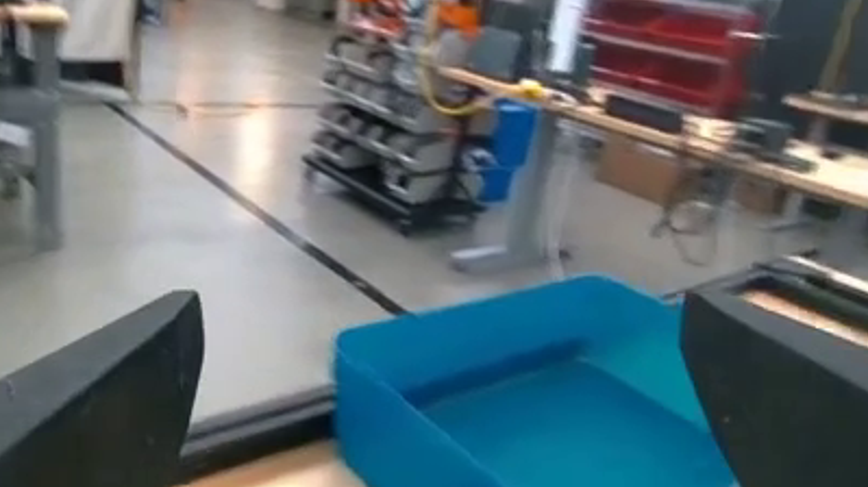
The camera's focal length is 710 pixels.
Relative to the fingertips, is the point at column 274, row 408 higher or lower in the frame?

lower

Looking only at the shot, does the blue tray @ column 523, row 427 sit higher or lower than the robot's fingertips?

lower

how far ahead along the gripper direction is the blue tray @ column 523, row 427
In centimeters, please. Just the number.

27.1

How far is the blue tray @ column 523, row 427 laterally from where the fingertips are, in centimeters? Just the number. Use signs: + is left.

-7.5

